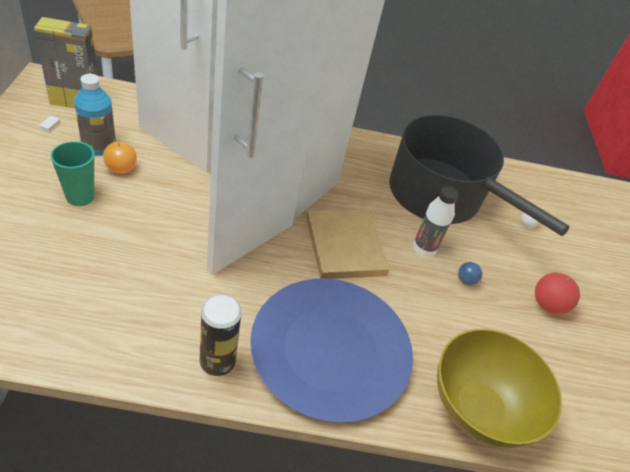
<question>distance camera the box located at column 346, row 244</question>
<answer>103.9 cm</answer>
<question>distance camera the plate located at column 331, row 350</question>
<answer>90.6 cm</answer>
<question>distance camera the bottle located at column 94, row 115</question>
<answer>104.8 cm</answer>
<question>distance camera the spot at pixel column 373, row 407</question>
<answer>83.9 cm</answer>
